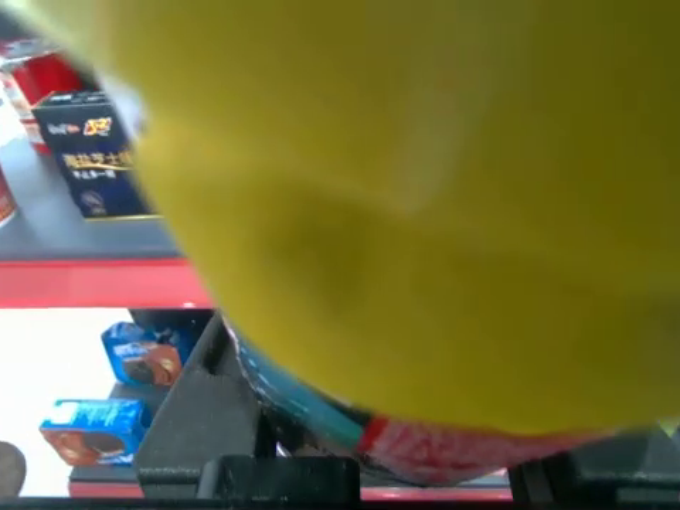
Query: Which is farther out, the navy boxes at (95, 156) or point (16, 165)? Answer in a sentence.
Result: Point (16, 165) is the more distant one.
Query: Estimate the distance between the camera and the red shelf lip at (31, 281). Tell me briefly.
Result: About 0.389 m.
Query: which is nearer, point (77, 166) or point (40, 166)
Answer in a sentence.
Result: Pretty sure it's point (77, 166).
Query: what's the real distance the navy boxes at (95, 156) to the red shelf lip at (31, 281)
Answer in a sentence.
Result: My estimate is 0.119 m.
Query: What's the distance to point (104, 295) from the camera position? Tell me briefly.
Result: Close to 0.393 m.
